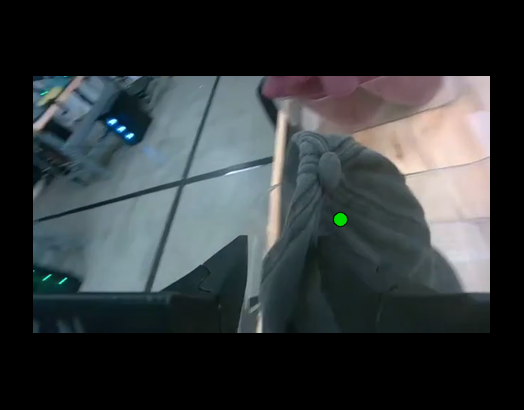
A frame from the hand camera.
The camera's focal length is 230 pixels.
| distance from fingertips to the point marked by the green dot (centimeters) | 3.3 |
